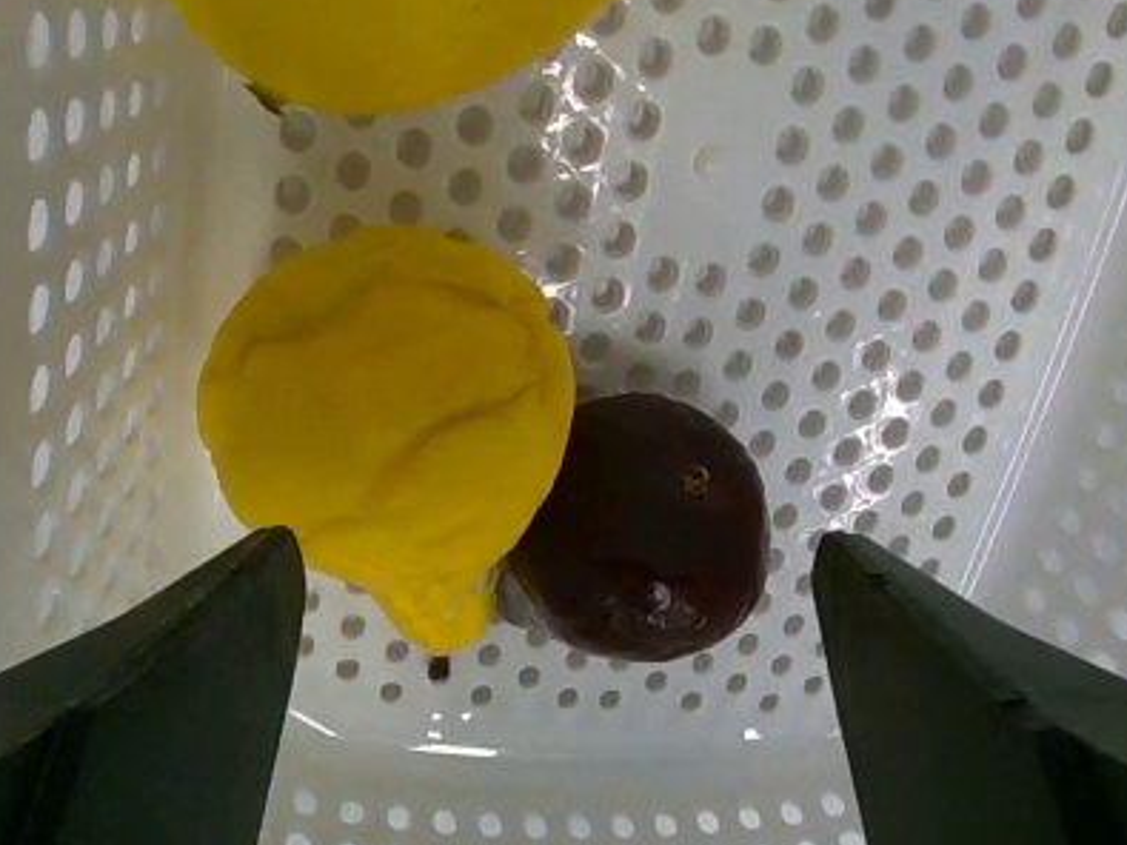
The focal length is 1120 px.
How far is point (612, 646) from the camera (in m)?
0.208
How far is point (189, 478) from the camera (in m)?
0.224
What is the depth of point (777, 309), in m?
0.237
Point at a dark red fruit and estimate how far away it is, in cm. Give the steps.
Position in the image: (637, 560)
Opposite edges: (599, 654), (706, 417)
Size in pixels = √((706 − 599)² + (654 − 417)²) = 260 px
True size ≈ 4.9 cm
Distance from the camera = focal length × true size / size in pixels = 1120 × 4.9 / 260 = 21.1 cm
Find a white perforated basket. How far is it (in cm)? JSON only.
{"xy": [1017, 155], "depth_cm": 23.3}
